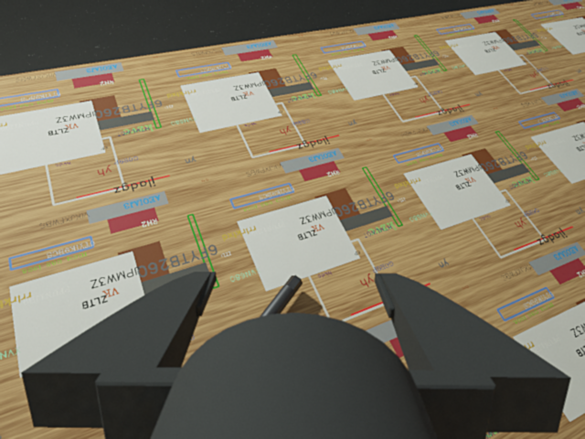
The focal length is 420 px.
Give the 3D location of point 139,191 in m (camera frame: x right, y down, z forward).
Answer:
(-0.116, -0.021, 0.319)

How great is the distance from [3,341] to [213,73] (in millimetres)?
276

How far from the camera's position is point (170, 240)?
0.302 m

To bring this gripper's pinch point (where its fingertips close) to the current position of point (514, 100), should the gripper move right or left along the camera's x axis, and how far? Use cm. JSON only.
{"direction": "right", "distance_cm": 23.3}

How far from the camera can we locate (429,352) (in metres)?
0.107

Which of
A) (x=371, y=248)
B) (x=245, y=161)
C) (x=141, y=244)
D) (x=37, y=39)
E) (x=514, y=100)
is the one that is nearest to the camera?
(x=141, y=244)

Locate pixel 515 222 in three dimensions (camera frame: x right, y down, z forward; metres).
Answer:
(0.189, 0.003, 0.356)

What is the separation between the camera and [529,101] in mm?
445

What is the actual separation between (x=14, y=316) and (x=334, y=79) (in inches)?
13.15

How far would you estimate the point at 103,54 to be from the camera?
1359mm

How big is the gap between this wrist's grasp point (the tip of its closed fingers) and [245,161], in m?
0.200

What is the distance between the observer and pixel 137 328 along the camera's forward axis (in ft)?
0.389

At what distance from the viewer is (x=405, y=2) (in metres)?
1.783

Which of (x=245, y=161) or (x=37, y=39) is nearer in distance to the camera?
(x=245, y=161)

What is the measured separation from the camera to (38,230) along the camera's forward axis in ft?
0.955

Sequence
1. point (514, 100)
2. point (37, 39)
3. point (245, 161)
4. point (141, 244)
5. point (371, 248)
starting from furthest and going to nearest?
point (37, 39) > point (514, 100) > point (245, 161) > point (371, 248) > point (141, 244)

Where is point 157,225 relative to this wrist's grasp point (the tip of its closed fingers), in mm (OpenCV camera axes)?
(-100, -18, 140)

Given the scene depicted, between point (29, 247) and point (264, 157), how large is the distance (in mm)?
184

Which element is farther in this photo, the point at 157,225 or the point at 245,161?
the point at 245,161

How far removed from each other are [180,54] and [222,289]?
0.810ft

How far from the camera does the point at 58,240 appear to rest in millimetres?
289

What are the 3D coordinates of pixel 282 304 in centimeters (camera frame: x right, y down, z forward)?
(-0.6, 5.5, 27.4)

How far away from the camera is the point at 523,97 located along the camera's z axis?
44.8cm

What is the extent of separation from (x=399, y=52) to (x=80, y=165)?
342mm

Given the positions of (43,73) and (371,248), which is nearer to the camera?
(371,248)

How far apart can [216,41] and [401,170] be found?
129.9 centimetres
